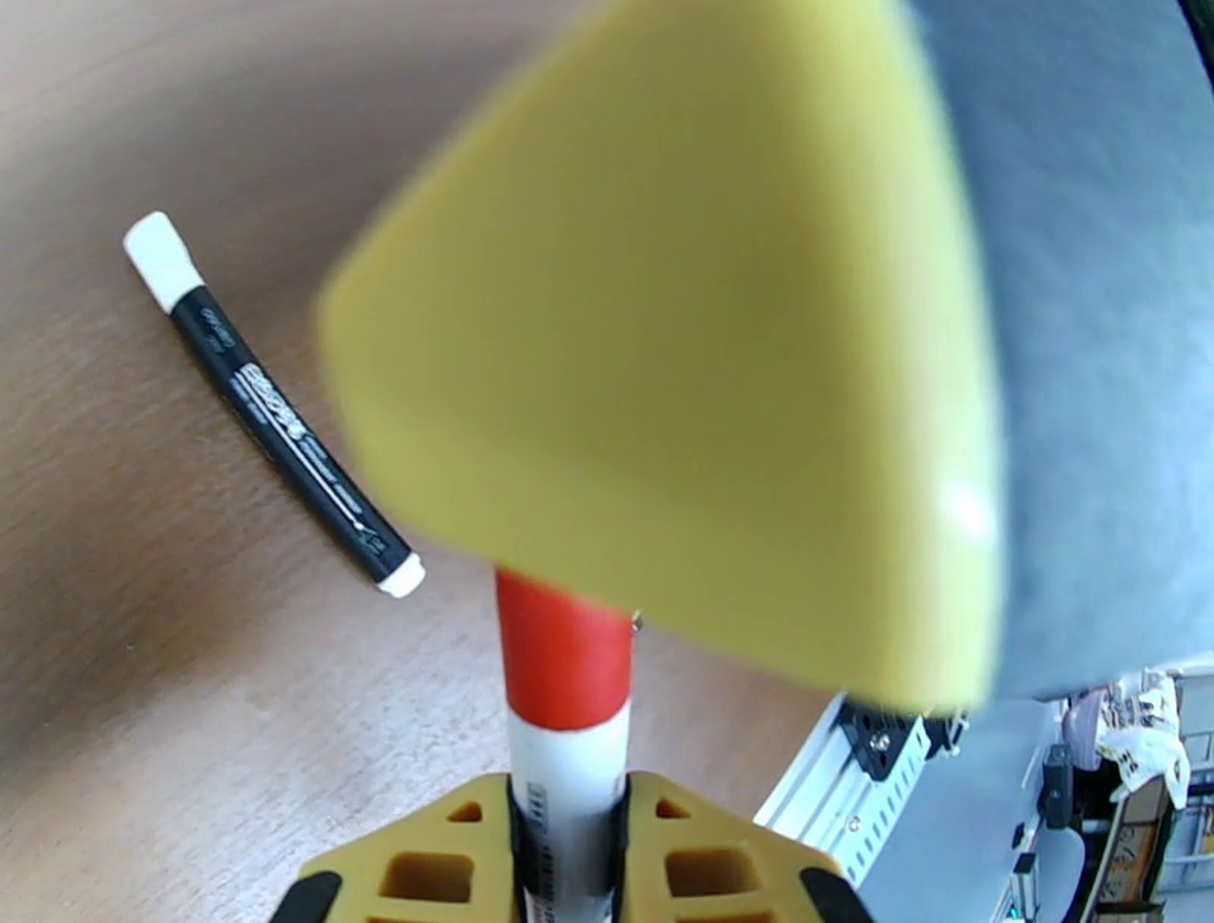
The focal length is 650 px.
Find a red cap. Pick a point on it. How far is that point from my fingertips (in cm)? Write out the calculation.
Where the fingertips would meet: at (591, 795), depth ~ 9.0 cm
Red cap: at (566, 645), depth ~ 6.2 cm
Ahead = object depth - fingertip depth = 6.2 - 9.0 = -2.8 cm
Right of the fingertips ~ -0.3 cm
Down from the fingertips ~ -3.2 cm
Total distance = sqrt(ahead**2 + right**2 + down**2) = sqrt((-2.8)**2 + (-0.3)**2 + (-3.2)**2) = 4.3 cm
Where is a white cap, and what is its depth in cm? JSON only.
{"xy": [154, 245], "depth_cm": 15.0}
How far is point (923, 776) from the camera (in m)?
0.351
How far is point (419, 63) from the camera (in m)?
0.228
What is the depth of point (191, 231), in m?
0.170
